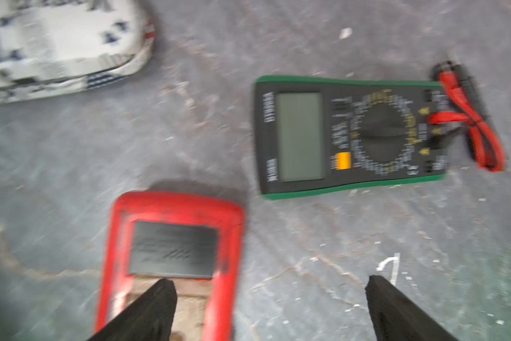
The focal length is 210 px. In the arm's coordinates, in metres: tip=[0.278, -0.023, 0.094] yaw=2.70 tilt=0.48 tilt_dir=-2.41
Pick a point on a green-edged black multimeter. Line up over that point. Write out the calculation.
Green-edged black multimeter: pixel (343, 134)
Where the gripper would land: (251, 234)
Offset right in the picture ≈ 0.069 m
Offset up in the picture ≈ 0.079 m
Picture right, in the arm's axes = (cos(yaw), sin(yaw)) = (cos(2.70), sin(2.70)) = (-0.904, 0.427)
Picture up, in the arm's axes = (-sin(yaw), cos(yaw)) = (-0.427, -0.904)
Move = offset right × picture right + offset up × picture up = 0.069 × (-0.904, 0.427) + 0.079 × (-0.427, -0.904) = (-0.096, -0.042) m
Goal = tip + move = (0.278, -0.023) + (-0.096, -0.042) = (0.182, -0.065) m
Distance to move = √((-0.096)² + (-0.042)²) = 0.105 m
Already lined up (within 0.02 m)? 0.105 ≥ 0.02, so no
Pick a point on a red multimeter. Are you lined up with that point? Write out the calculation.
Red multimeter: pixel (175, 234)
Where the gripper would land: (251, 234)
Offset right in the picture ≈ -0.055 m
Offset up in the picture ≈ 0.013 m
Picture right, in the arm's axes = (cos(yaw), sin(yaw)) = (cos(2.70), sin(2.70)) = (-0.904, 0.427)
Picture up, in the arm's axes = (-sin(yaw), cos(yaw)) = (-0.427, -0.904)
Move = offset right × picture right + offset up × picture up = -0.055 × (-0.904, 0.427) + 0.013 × (-0.427, -0.904) = (0.044, -0.035) m
Goal = tip + move = (0.278, -0.023) + (0.044, -0.035) = (0.322, -0.058) m
Distance to move = √(0.044² + (-0.035)²) = 0.056 m
Lined up (within 0.02 m)? 0.056 ≥ 0.02, so no
